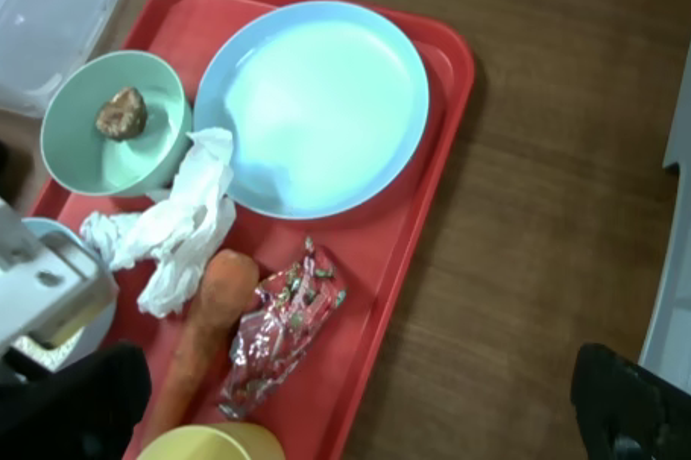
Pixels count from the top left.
1. Question for the scene: gripper goes 40 centimeters ahead in its facing direction — is the carrot at (231, 277) still beyond it? Return a boolean.
False
2. The carrot at (231, 277) left of the gripper? Return a boolean.
True
3. What distance separates the large pale-blue plate at (316, 85) from the camera? Use centimeters.
40.3 centimeters
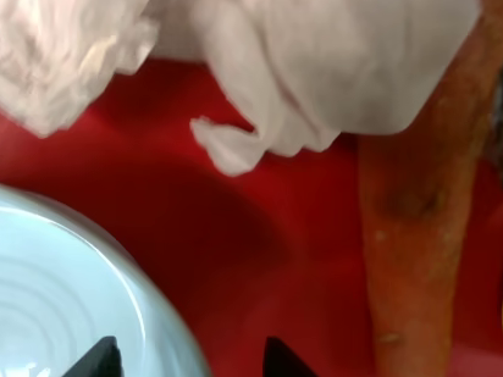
4. Question for the scene: gripper goes 3.7 centimeters ahead in its facing direction — is the carrot at (418, 162) still beyond it? Return a boolean.
False
5. The carrot at (418, 162) left of the gripper? Return a boolean.
False
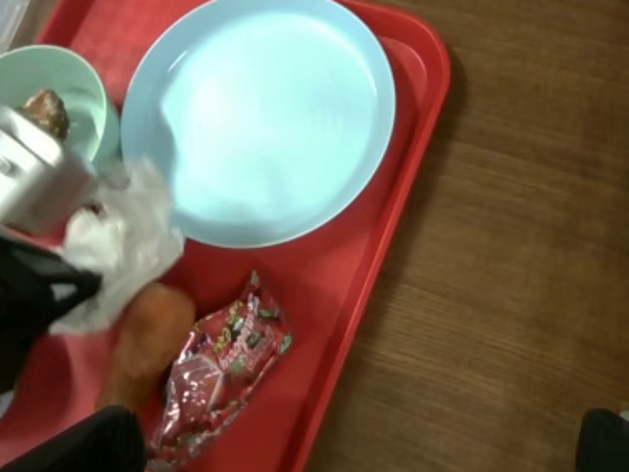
6. Question for the scene: gripper goes 60 centimeters ahead in its facing direction — is the plate at (258, 107) still beyond it? Return a boolean.
False
7. The plate at (258, 107) left of the gripper? Return a boolean.
True
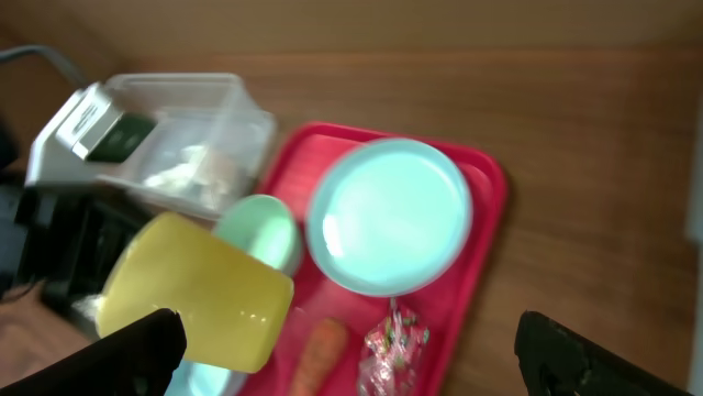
8. Question for the scene: gripper goes 20 centimeters ahead in its facing direction — is the plate at (391, 208) still beyond it? Return a boolean.
True
9. The red-and-silver wrapper at (397, 341) left of the gripper? Return a boolean.
False
